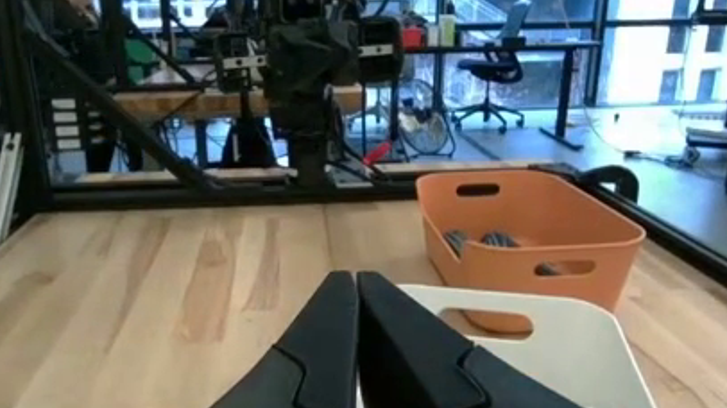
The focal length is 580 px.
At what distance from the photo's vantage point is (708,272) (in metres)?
0.581

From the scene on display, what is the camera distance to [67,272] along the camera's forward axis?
0.560 meters

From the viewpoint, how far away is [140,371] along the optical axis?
40.7 cm

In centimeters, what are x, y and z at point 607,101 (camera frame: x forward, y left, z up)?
(482.7, -193.0, 82.0)

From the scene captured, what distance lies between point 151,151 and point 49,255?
0.187m

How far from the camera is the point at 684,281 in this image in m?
0.566

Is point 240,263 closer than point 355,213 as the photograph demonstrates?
Yes

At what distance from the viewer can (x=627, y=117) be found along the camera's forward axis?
15.848ft

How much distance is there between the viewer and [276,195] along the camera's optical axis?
0.763m

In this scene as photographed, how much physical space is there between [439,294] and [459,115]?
4413mm

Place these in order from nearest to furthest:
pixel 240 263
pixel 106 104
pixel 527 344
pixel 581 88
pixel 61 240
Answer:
pixel 527 344, pixel 240 263, pixel 61 240, pixel 106 104, pixel 581 88

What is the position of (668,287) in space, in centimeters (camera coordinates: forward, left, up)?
(55.8, -27.7, -7.6)

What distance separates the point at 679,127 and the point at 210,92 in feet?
13.126

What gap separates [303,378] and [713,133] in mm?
4817

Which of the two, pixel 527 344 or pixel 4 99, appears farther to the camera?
pixel 4 99

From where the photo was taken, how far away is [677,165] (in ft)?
13.427

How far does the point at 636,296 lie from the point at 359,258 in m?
0.257

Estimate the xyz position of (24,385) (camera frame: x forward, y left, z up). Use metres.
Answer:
(0.386, 0.237, -0.127)

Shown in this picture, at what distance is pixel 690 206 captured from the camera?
3.385 m

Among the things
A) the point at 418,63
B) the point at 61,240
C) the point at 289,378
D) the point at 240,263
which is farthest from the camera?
the point at 418,63

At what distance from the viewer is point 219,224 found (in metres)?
0.695

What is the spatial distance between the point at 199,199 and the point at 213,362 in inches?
14.47

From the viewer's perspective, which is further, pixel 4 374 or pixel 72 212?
pixel 72 212
